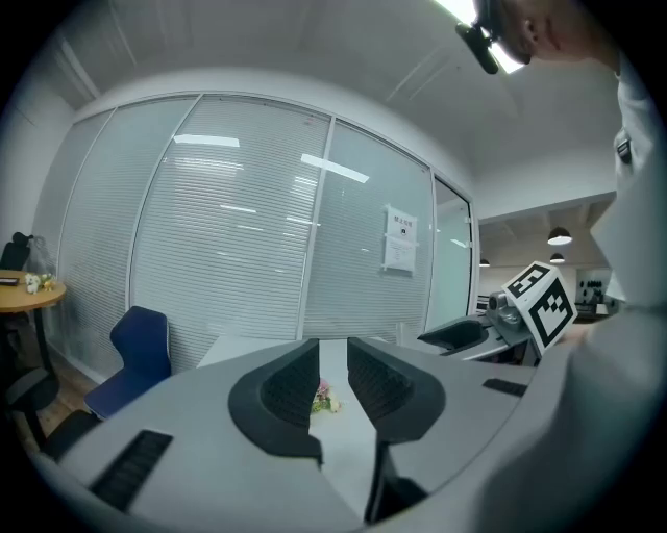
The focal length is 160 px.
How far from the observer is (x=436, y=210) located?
1317 mm

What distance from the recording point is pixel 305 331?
0.89m

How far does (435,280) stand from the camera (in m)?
1.27

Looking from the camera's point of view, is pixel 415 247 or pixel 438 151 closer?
pixel 415 247

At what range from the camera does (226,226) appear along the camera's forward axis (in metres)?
0.76

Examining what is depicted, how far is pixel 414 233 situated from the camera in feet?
3.96

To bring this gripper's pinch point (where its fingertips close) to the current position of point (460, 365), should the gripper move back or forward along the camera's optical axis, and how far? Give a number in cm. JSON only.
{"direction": "back", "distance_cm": 5.8}

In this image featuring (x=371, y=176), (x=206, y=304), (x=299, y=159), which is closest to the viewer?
(x=206, y=304)

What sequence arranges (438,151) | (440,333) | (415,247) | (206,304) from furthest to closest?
(438,151) > (415,247) > (206,304) > (440,333)

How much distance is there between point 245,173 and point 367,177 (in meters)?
0.84

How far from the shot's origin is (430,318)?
124.6 centimetres

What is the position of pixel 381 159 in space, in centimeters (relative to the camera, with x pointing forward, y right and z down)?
(114.2, 41.2, -88.8)

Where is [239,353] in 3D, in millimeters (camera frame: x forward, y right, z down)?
(594, -421, 398)

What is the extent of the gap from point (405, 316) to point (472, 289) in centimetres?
126.7

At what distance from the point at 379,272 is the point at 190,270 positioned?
1.18m

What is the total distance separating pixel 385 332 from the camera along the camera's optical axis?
42.67 inches

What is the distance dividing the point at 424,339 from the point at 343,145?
131.9 cm

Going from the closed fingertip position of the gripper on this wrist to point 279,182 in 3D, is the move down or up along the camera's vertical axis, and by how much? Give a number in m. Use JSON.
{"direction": "up", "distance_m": 0.557}

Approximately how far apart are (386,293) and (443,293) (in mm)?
810

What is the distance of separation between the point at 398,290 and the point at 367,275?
0.31 metres

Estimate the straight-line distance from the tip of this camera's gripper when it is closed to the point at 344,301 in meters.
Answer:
0.89

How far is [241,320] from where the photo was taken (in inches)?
30.26

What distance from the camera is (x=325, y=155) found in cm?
96.7

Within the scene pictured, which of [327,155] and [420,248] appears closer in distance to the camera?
[327,155]

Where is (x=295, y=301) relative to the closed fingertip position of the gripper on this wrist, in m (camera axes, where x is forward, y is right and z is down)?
(0.765, -0.222, 0.153)

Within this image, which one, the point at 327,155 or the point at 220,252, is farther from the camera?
the point at 327,155

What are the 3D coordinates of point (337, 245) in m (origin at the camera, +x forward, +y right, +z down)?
(0.978, 0.027, -0.128)
